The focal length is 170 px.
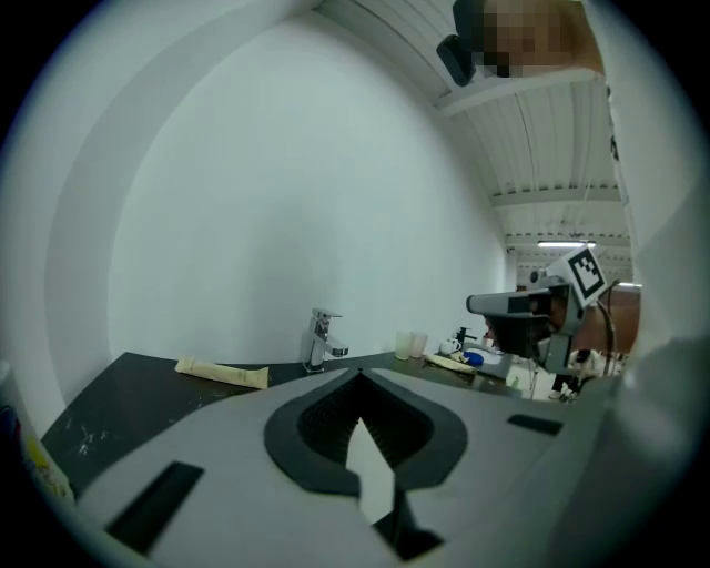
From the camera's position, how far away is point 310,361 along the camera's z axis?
41.6 cm

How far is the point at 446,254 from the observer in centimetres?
103.3

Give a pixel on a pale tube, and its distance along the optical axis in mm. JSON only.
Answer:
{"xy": [222, 375], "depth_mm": 270}

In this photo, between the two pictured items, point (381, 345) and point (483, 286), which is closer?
point (381, 345)

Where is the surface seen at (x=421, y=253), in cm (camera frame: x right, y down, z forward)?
(33.7, -17.1, 83.7)

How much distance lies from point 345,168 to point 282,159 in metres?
0.23

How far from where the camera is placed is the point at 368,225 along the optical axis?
613mm

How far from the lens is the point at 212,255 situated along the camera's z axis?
0.32 metres

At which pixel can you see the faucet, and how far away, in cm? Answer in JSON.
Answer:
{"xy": [322, 340], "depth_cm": 39.5}

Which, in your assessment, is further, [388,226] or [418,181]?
[418,181]

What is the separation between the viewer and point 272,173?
1.276ft

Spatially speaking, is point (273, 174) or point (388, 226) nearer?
point (273, 174)

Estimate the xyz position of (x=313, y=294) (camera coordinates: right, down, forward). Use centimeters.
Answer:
(-13.2, 2.6, 49.7)

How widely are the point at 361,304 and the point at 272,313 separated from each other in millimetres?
311

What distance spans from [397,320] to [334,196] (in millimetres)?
580

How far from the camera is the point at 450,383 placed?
45.3 cm

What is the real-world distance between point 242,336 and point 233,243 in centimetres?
23.9

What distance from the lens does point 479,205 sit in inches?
64.27

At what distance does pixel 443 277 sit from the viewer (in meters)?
1.02
